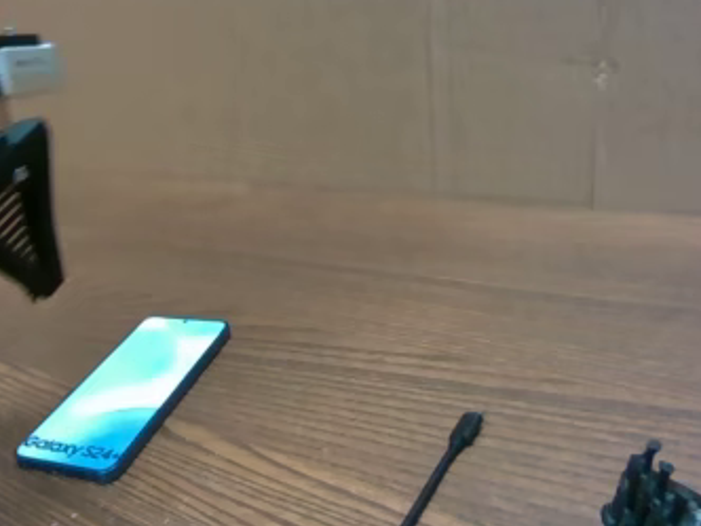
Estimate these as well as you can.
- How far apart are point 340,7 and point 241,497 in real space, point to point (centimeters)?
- 48.3 cm
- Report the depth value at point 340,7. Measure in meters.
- 0.661 m
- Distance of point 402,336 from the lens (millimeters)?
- 469 mm
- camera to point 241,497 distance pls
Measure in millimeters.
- 353 mm
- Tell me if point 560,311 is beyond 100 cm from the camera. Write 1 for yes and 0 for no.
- 0
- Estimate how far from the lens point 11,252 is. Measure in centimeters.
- 28.0 cm
